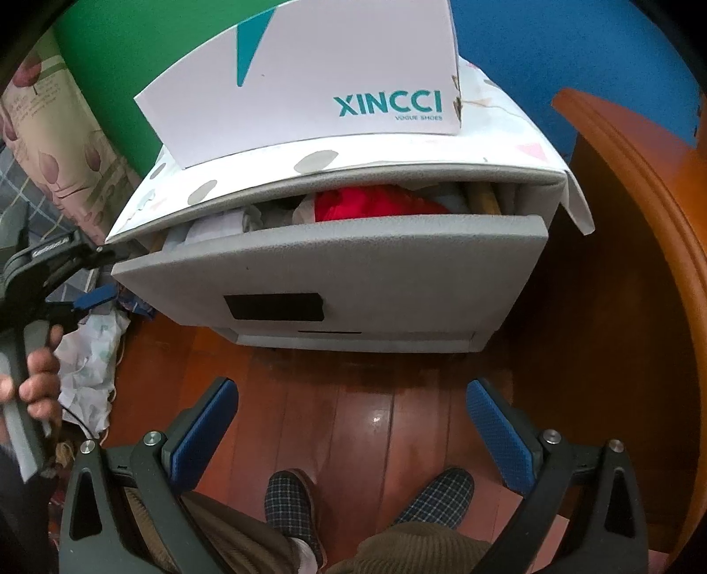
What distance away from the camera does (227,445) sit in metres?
0.529

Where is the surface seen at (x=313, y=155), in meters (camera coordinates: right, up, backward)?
(-0.027, 0.102, -0.170)

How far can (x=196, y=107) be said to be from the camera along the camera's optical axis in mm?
163

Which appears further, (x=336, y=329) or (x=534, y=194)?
(x=336, y=329)

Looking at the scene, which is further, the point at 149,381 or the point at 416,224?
the point at 149,381

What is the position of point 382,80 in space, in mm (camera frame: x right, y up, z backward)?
(19, 138, -128)

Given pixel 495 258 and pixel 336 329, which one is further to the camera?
pixel 336 329

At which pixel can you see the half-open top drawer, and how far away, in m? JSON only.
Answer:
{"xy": [335, 269], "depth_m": 0.190}

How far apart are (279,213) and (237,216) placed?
0.043 m

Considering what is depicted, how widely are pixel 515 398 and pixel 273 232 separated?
51.0cm

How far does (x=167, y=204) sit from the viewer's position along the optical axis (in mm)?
206

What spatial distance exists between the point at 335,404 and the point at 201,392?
1.224 feet

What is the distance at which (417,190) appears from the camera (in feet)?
0.682

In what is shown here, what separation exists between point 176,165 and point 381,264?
295 millimetres

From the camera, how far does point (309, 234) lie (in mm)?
169

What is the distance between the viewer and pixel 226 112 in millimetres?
168

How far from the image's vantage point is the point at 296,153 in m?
0.177

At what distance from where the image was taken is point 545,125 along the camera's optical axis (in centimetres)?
37.2
